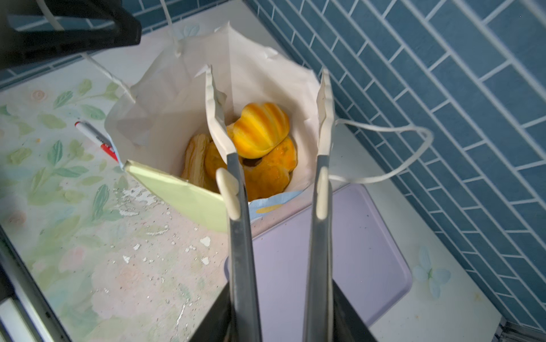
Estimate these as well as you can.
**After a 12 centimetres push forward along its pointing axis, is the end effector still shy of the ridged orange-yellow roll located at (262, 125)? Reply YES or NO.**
YES

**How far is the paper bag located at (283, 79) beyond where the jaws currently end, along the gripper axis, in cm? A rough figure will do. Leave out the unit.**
21

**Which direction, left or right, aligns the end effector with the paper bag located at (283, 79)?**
right

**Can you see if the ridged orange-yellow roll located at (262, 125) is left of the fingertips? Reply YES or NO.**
YES

